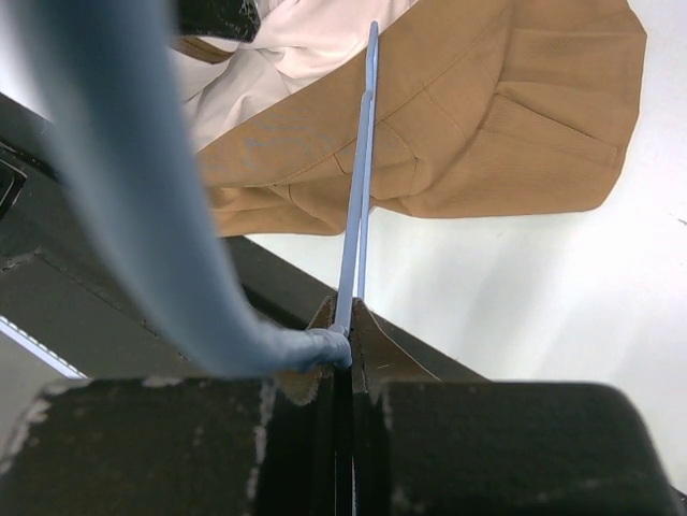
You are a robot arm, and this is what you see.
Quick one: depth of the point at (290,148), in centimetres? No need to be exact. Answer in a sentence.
The point at (290,148) has a depth from the camera of 23 cm.

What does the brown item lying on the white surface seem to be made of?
It seems to be made of woven fabric.

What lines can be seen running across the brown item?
Stitched seams and fold creases

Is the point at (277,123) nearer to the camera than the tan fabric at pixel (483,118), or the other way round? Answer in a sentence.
Measured from the camera, the closer of the tan fabric at pixel (483,118) and the point at (277,123) is the point at (277,123).

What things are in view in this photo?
There is a brown cloth garment, a pale pinkish-white cloth, a blue-grey cord or hanger-like loop, dark gripper jaws and a white surface with a dark edge.

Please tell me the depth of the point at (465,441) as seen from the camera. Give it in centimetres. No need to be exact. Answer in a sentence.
In camera coordinates, the point at (465,441) has a depth of 3 cm.

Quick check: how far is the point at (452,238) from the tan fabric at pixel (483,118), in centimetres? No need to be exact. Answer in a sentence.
Taking depth into account, the point at (452,238) and the tan fabric at pixel (483,118) are 9 cm apart.

